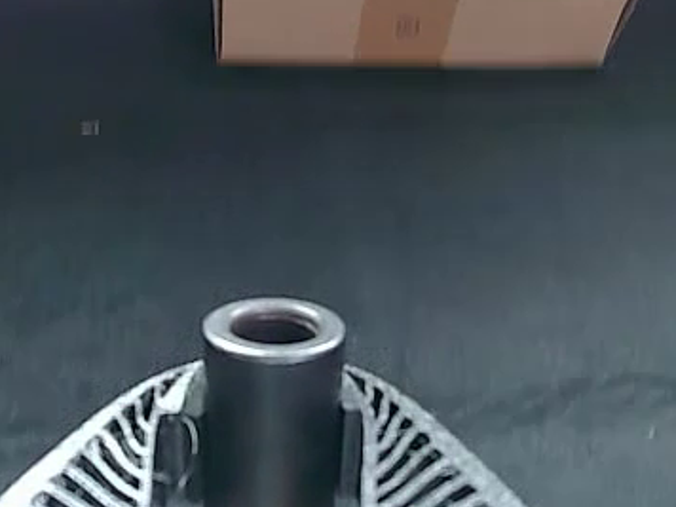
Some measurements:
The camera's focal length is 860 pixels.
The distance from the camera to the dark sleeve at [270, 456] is 0.12 m.
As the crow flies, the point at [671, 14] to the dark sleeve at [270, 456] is 0.42 m.
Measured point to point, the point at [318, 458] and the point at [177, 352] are 0.16 m apart.
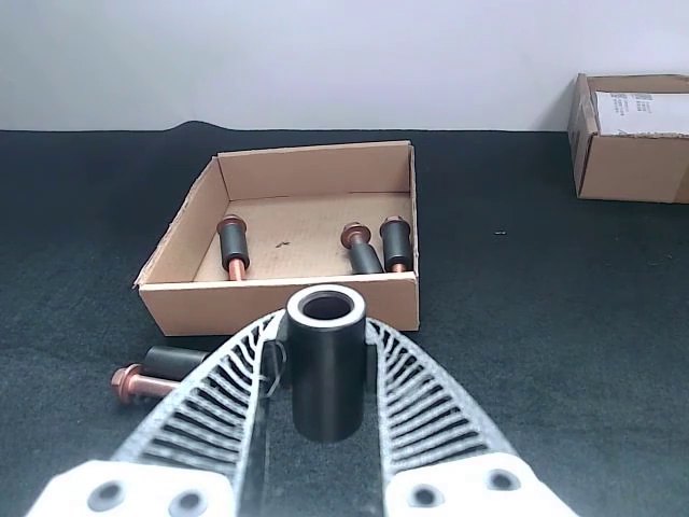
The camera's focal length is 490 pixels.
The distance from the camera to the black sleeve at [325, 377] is 0.12 m.
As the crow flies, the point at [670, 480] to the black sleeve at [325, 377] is 0.18 m.
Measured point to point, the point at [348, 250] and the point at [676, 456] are 0.21 m apart.
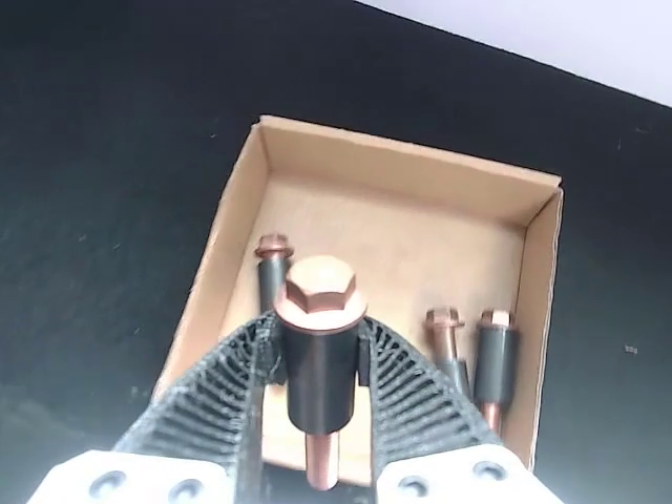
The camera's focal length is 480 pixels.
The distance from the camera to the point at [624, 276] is 0.26 m.
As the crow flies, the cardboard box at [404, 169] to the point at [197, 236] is 0.12 m.
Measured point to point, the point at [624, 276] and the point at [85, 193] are 0.31 m apart.
